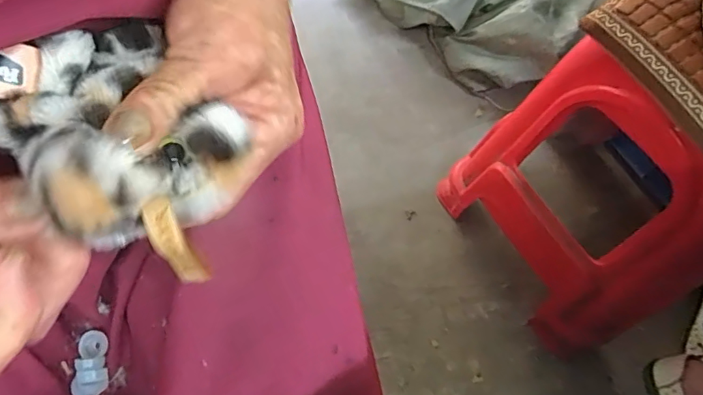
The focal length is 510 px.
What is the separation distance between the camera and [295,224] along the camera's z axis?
0.902 ft

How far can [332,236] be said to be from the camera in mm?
298

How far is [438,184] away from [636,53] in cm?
51.0

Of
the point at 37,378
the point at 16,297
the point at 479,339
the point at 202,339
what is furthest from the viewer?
the point at 479,339

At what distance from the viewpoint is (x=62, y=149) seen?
147 mm

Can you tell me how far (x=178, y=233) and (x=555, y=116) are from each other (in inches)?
28.58

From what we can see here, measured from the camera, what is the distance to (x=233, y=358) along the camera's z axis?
9.32 inches

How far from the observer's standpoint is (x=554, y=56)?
113.9 centimetres

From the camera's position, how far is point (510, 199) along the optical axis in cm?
87.4

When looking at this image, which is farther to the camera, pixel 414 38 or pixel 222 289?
pixel 414 38

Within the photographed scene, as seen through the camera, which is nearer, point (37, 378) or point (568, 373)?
point (37, 378)

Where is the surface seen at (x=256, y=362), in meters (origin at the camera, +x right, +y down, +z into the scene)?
(-0.046, 0.077, 0.241)

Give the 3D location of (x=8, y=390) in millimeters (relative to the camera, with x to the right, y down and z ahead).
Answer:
(-172, 96, 244)

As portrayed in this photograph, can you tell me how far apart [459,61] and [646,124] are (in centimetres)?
61.3

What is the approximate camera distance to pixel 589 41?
69.5 cm

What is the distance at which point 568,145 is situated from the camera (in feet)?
3.869

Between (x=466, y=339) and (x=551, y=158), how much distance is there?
1.582ft

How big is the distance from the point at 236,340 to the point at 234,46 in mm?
137

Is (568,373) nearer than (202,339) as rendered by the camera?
No

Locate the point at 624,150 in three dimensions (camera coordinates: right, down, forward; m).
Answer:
(0.584, -0.106, 1.158)

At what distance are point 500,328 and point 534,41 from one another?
62.8 centimetres

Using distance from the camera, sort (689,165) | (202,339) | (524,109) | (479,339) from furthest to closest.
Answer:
(479,339) > (524,109) > (689,165) > (202,339)

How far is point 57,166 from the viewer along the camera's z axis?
0.148 metres
